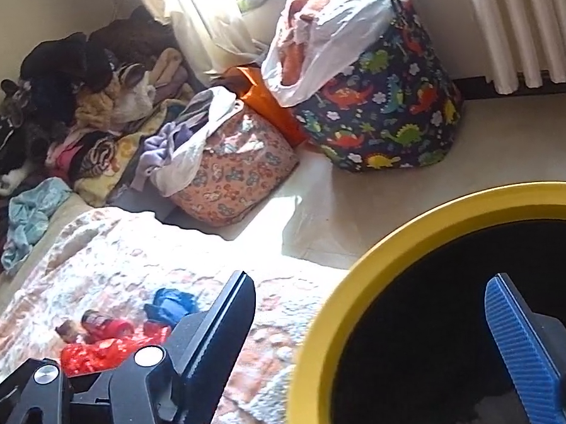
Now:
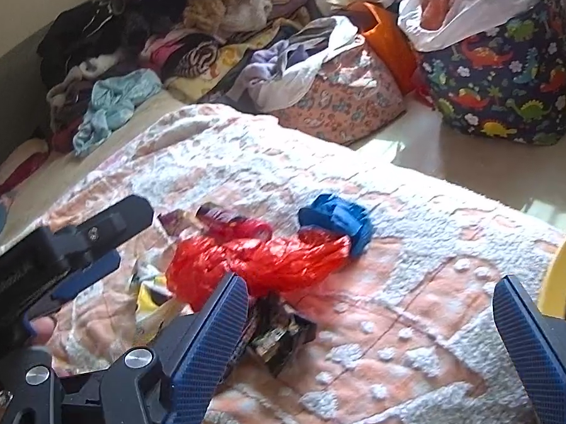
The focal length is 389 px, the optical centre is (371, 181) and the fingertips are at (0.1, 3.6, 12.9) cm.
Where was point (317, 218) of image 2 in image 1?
[153, 312]
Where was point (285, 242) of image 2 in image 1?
[130, 338]
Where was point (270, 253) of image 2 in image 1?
[118, 350]
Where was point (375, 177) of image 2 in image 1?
[204, 263]
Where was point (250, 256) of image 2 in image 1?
[105, 354]
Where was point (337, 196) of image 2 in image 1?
[172, 288]
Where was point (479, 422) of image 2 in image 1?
out of view
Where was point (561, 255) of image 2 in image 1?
[322, 314]
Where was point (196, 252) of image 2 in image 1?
[68, 357]
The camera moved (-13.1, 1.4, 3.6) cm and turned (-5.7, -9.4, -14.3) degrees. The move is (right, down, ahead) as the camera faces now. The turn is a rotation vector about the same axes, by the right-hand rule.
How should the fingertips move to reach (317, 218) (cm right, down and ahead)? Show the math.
In image 1: (153, 312)
Lens distortion: too large to triangulate
Depth ≈ 32.0 cm
Right of the camera = (x − centre x) × depth ÷ focal length = (317 − 371) × 32.0 ÷ 389 = -4.4 cm
Down from the camera = (y − centre y) × depth ÷ focal length = (218 − 181) × 32.0 ÷ 389 = 3.0 cm
From the fingertips = (right, down, depth) − fingertips = (-4.4, 3.0, 32.0) − (0.1, 3.6, 12.9) = (-4.5, -0.6, 19.1) cm
If I closed now, would that point be between the fingertips? no
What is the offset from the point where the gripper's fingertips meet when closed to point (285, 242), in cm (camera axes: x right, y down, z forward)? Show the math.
In image 1: (130, 338)
Lens distortion: too large to triangulate
Depth ≈ 29.4 cm
Right of the camera ≈ -6.6 cm
Down from the camera ≈ 4.8 cm
From the fingertips = (right, down, depth) − fingertips = (-6.6, 4.8, 29.4) − (0.1, 3.6, 12.9) = (-6.7, 1.2, 16.5) cm
If I closed now, would that point be between the fingertips? no
